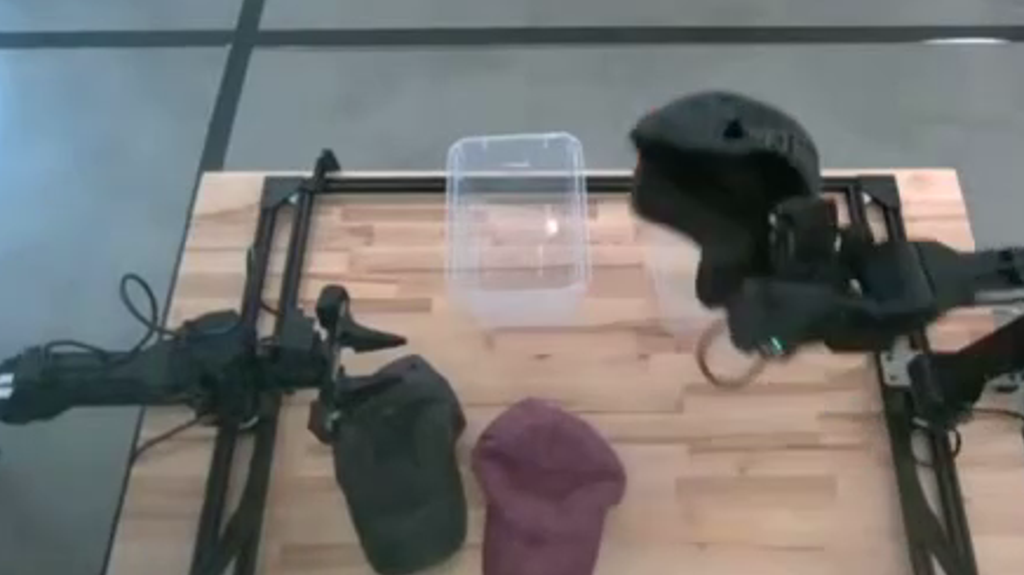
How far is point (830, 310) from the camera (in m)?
0.631
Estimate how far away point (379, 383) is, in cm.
86.0
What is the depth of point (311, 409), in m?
0.822
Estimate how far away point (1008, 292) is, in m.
0.616
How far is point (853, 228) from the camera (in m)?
0.757
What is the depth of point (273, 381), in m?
0.857
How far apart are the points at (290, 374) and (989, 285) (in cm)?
70.2
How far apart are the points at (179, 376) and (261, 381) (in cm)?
9.0
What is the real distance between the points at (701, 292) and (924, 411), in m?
0.375
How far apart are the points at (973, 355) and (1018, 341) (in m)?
0.065
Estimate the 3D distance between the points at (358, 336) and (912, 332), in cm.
59.8
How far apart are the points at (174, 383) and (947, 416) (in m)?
0.906
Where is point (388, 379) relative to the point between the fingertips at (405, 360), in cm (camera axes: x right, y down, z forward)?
-1.5, 2.0, -2.1
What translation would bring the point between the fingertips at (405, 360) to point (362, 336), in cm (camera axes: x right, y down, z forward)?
-5.1, -2.8, 0.2
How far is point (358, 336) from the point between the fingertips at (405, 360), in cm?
6.3
